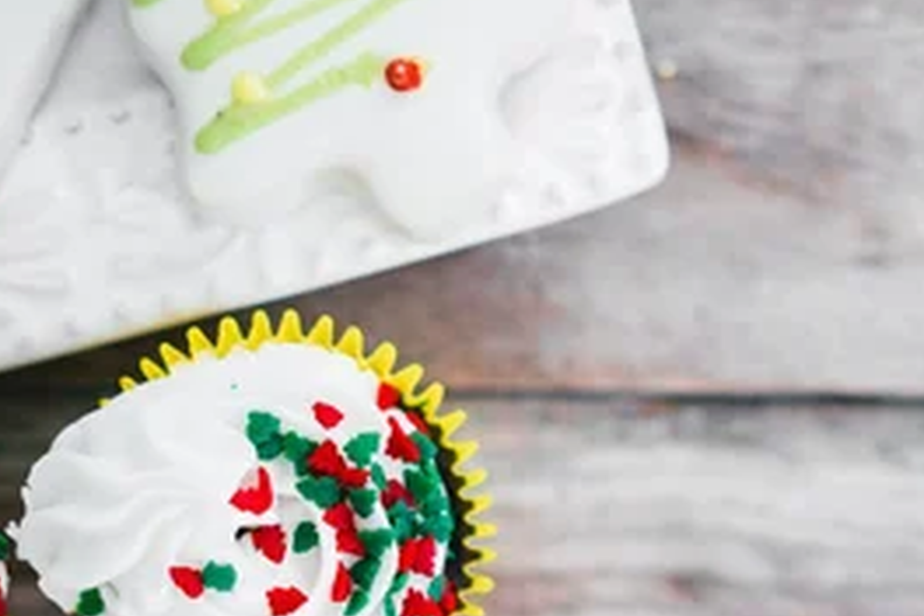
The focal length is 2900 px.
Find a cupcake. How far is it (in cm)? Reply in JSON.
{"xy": [264, 537], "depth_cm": 42.2}
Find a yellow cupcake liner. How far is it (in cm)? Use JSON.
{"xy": [453, 470], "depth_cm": 44.7}
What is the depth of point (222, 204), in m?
0.442
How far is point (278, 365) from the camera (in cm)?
42.8
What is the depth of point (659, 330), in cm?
48.6
